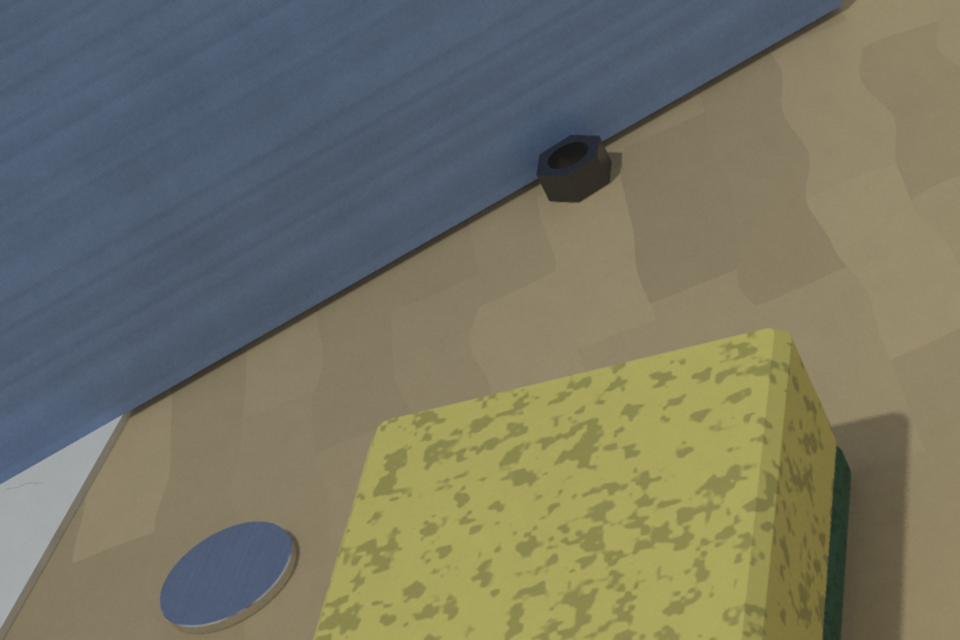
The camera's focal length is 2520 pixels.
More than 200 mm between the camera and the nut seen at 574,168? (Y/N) Y
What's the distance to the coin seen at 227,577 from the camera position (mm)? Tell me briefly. Looks like 436 mm.
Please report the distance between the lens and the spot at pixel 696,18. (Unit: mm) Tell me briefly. About 496 mm from the camera.
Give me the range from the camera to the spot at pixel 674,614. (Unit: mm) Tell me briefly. Close to 335 mm.
